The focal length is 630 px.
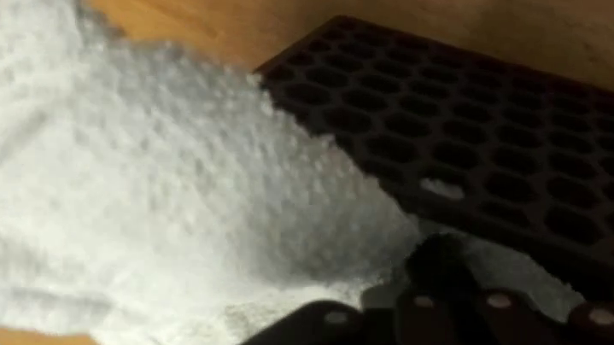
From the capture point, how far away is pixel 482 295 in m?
0.13

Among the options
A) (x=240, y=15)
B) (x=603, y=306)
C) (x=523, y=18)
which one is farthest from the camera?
(x=240, y=15)

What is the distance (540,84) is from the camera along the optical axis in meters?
0.24

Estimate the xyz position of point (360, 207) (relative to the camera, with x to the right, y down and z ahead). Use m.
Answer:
(0.012, 0.008, 0.136)

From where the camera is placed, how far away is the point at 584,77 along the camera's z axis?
24.9 centimetres

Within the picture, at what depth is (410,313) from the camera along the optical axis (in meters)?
0.12

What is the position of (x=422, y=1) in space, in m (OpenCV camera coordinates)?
(0.047, -0.070, 0.258)

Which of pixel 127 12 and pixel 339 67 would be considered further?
pixel 127 12

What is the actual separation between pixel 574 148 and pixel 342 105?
0.08 metres

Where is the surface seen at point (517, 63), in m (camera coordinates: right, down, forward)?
(0.085, -0.044, 0.255)

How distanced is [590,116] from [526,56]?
0.04m

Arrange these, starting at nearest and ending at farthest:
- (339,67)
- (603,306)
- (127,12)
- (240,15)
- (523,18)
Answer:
(603,306), (339,67), (523,18), (240,15), (127,12)

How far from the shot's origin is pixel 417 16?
26.1 centimetres

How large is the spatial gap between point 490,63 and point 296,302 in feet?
0.49

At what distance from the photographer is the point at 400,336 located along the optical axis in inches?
4.28

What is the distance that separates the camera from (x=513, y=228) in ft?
0.48

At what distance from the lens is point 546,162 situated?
0.18 m

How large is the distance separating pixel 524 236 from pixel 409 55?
4.40 inches

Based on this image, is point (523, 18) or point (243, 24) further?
point (243, 24)

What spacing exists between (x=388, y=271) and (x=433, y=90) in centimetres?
9.3

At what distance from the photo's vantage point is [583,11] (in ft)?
0.78

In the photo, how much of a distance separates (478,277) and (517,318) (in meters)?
0.02
